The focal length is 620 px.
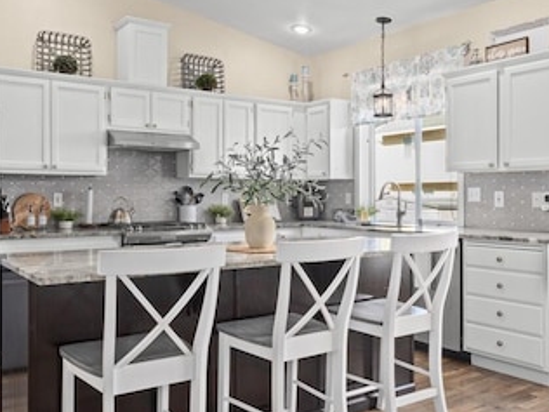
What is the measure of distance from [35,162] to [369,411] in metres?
3.04

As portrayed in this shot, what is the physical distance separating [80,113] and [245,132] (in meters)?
1.53

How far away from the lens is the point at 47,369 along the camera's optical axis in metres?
2.36

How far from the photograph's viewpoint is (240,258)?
2665 mm

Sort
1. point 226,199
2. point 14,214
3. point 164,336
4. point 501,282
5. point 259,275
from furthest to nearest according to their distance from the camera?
point 226,199, point 14,214, point 501,282, point 259,275, point 164,336

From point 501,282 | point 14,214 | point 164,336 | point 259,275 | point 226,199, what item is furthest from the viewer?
point 226,199

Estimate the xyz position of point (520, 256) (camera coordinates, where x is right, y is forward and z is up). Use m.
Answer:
(1.56, 3.95, -0.32)

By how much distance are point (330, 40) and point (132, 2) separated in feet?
6.21

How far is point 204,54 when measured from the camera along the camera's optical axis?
590cm

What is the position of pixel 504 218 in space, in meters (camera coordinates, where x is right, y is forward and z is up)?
(1.74, 4.70, -0.09)

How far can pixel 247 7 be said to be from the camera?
552cm

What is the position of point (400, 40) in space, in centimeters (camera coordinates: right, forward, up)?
(112, 559, 147)

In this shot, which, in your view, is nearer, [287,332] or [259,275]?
[287,332]

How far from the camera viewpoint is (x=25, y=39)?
16.4 feet

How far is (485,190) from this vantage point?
191 inches

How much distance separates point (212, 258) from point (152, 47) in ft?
11.9

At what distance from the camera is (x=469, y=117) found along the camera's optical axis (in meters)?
4.59

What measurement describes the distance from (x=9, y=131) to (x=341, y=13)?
2.86 metres

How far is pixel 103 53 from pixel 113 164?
0.95 metres

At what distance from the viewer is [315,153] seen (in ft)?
20.0

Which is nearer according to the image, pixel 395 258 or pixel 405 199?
pixel 395 258

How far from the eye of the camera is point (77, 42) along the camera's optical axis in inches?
204
